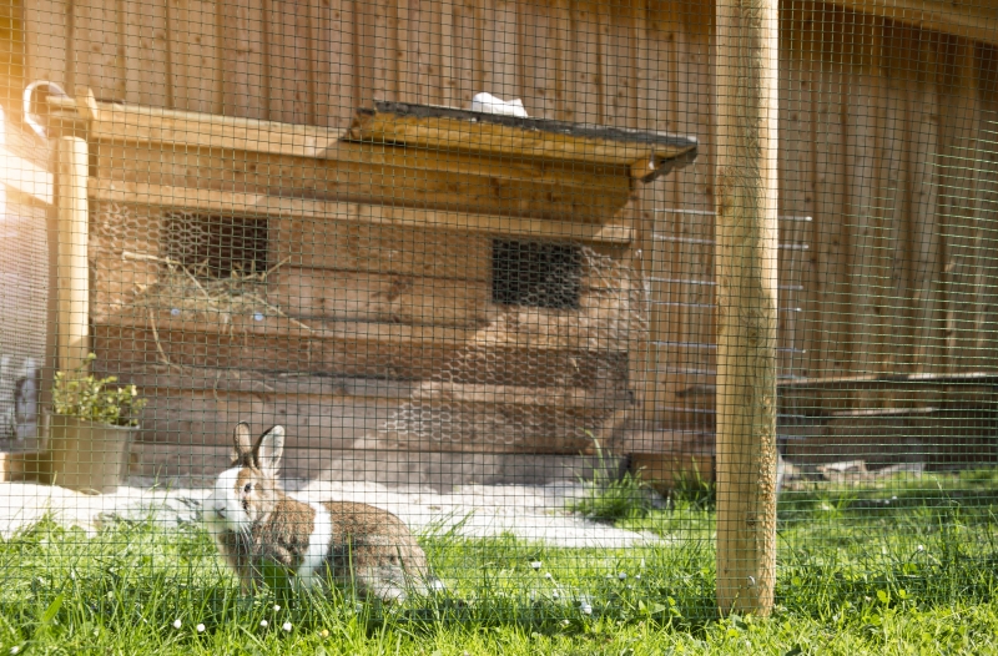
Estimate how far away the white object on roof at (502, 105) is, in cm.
457.0
